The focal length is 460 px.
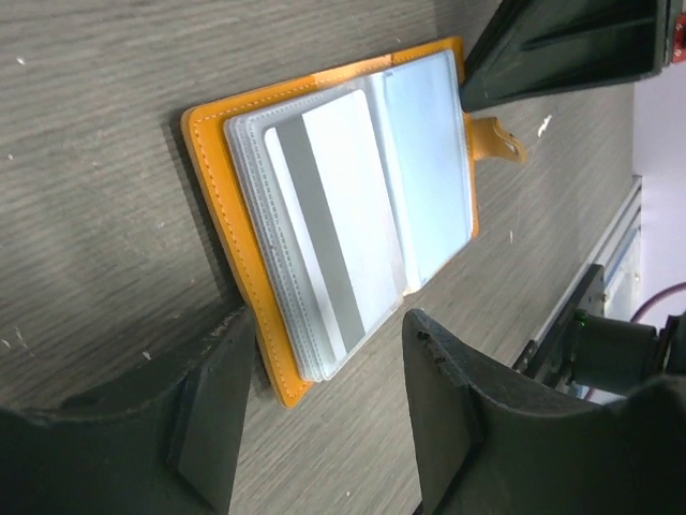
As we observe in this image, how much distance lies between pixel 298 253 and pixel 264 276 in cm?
1.3

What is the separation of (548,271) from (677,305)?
39.8 cm

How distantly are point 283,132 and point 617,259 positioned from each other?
0.53 m

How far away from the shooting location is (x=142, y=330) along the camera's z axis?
12.8cm

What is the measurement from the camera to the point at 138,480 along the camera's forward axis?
60 millimetres

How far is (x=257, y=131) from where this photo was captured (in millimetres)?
134

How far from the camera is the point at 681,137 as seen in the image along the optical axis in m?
0.55

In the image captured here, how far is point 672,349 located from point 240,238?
1.186ft

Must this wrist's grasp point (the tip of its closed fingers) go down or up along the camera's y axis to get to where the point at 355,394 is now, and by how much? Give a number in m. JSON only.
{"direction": "down", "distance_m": 0.041}

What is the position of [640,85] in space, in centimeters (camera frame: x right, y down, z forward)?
(35.2, -20.4, 55.1)

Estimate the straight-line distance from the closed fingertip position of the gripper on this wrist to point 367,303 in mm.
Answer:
33

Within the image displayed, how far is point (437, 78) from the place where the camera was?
20.7 cm

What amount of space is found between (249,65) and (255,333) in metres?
0.09

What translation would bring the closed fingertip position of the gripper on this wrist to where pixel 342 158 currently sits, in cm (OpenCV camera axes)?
(0.5, -5.3, 1.3)

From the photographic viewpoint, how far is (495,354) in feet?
1.03

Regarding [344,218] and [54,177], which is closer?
[54,177]

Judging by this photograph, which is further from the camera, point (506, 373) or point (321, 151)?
point (321, 151)

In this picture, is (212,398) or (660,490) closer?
(660,490)

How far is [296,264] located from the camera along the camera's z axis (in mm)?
151

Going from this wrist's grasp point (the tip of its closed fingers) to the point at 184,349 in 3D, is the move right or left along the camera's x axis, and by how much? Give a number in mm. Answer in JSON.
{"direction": "left", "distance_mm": 30}

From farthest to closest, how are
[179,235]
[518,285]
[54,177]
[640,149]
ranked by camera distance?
[640,149] > [518,285] > [179,235] > [54,177]

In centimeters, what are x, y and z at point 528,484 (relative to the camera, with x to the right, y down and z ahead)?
(2.3, 2.8, 5.8)

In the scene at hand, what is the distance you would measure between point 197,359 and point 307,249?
0.211 ft

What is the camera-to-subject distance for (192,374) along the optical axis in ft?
0.29

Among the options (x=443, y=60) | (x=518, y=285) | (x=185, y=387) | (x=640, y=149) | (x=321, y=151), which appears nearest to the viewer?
(x=185, y=387)

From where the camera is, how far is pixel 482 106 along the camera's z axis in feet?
0.74

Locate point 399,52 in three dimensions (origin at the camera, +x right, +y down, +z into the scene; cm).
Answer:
(2.4, -8.6, 19.6)
